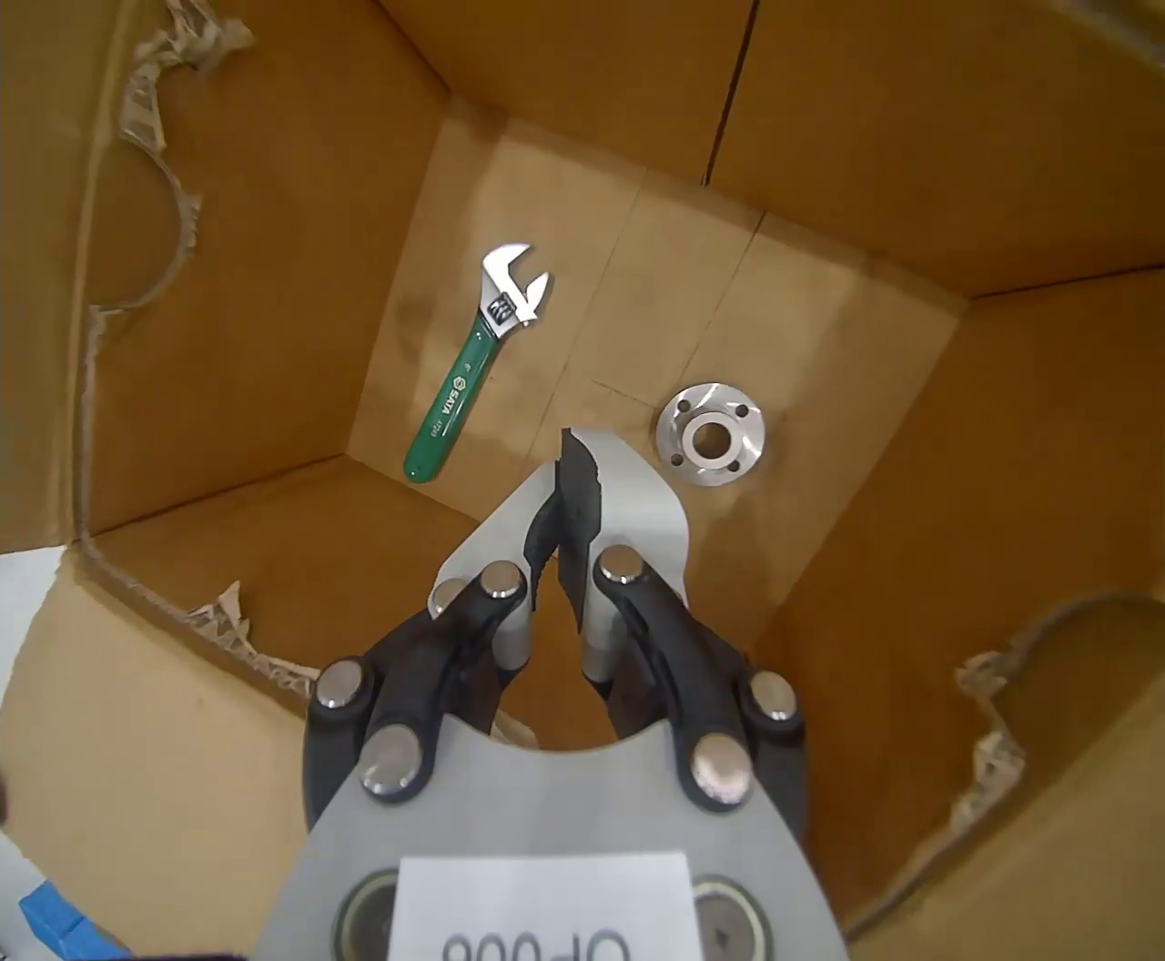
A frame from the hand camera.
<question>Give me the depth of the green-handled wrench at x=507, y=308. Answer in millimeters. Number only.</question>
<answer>235</answer>
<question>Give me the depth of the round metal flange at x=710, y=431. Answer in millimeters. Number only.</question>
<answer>226</answer>
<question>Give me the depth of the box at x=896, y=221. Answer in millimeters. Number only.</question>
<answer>163</answer>
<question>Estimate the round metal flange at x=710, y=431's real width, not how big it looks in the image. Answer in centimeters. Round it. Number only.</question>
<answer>6</answer>
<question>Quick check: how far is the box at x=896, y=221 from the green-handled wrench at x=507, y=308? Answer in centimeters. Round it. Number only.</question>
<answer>18</answer>
